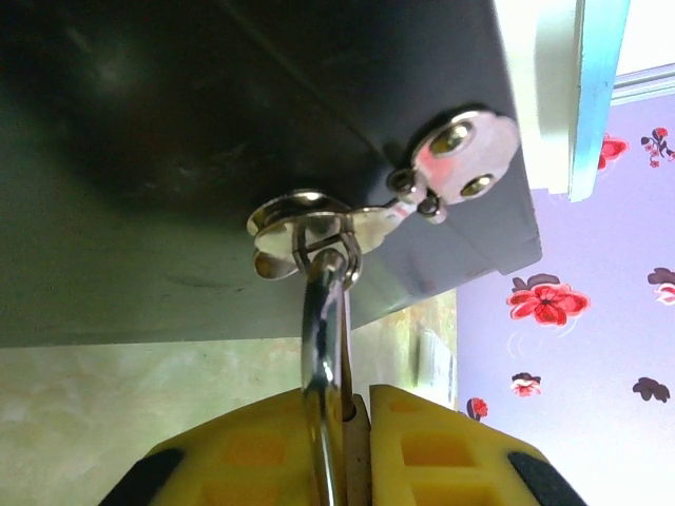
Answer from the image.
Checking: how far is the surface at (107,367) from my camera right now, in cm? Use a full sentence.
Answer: The surface at (107,367) has a depth from the camera of 14.5 cm.
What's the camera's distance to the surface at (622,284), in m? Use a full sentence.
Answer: Looking through the camera, the surface at (622,284) is about 0.641 m away.
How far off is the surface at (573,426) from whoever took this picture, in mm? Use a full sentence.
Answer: The camera is separated from the surface at (573,426) by 618 mm.
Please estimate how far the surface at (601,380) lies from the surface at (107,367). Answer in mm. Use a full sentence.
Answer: The surface at (107,367) lies at a distance from the surface at (601,380) of about 691 mm.
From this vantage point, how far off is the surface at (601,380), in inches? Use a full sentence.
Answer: The surface at (601,380) appears at a camera distance of 24.4 in.
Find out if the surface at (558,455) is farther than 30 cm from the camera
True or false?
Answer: true
